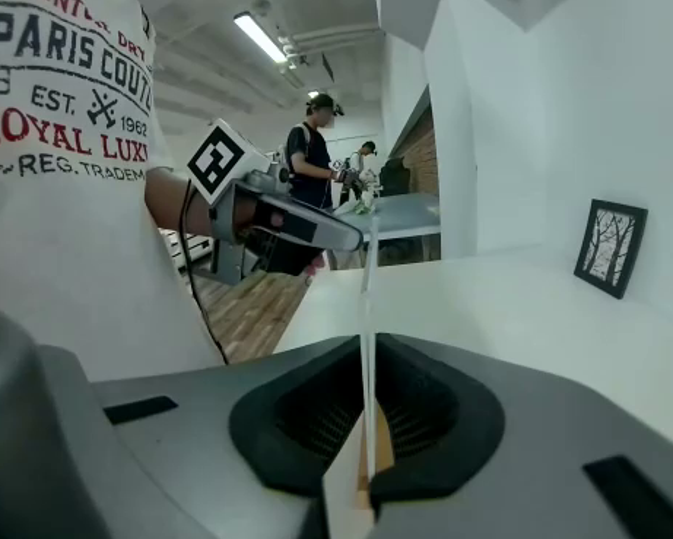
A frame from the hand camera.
Which is farther away in this picture, the point at (x=555, y=316) or the point at (x=432, y=47)? Format: JSON
=> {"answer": "point at (x=432, y=47)"}
Okay, the point at (x=434, y=282) versus the point at (x=409, y=100): which one's closer to the camera? Format: JSON
=> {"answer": "point at (x=434, y=282)"}
Which is closest to the camera between the point at (x=405, y=151) and the point at (x=464, y=57)? Format: JSON
=> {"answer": "point at (x=464, y=57)"}
Find the distance between the point at (x=323, y=316) and the camera. (Unit: metres) Format: JSON
=> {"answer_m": 0.406}
